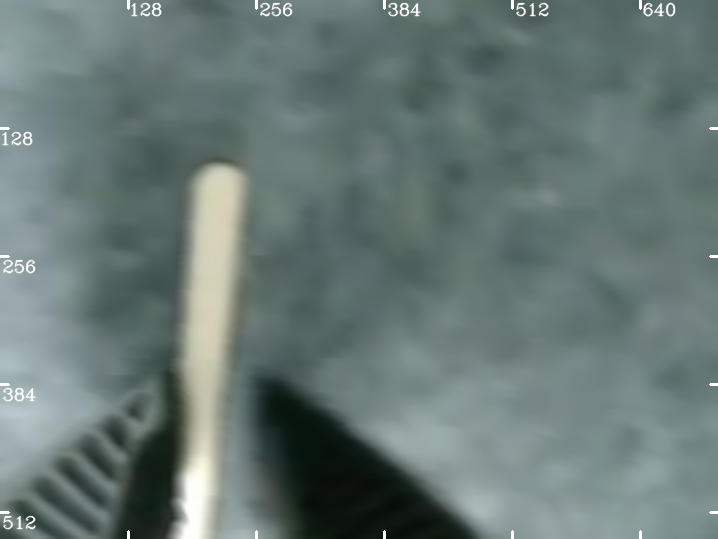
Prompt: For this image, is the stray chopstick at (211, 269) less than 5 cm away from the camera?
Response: Nope

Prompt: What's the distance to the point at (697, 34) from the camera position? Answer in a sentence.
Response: The estimated depth of the point at (697, 34) from the camera is 10.8 cm.

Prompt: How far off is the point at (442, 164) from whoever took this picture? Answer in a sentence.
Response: The camera sees the point at (442, 164) at a depth of 11.2 cm.

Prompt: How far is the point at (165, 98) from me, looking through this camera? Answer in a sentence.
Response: The depth at the point at (165, 98) is 10.7 cm.

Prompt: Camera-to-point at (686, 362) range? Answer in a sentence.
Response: From where the picture was taken, the point at (686, 362) is about 12.2 cm away.

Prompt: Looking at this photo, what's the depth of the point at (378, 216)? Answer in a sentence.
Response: The distance between the lens and the point at (378, 216) is 11.3 cm.

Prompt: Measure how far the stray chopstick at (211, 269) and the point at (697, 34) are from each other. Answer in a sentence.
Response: The estimated distance from the point at (697, 34) to the stray chopstick at (211, 269) is 6.0 cm.

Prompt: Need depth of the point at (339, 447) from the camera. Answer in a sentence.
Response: From the lens, the point at (339, 447) is about 11.1 cm away.

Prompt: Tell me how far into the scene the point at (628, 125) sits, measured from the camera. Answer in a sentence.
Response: The depth of the point at (628, 125) is 11.1 cm.

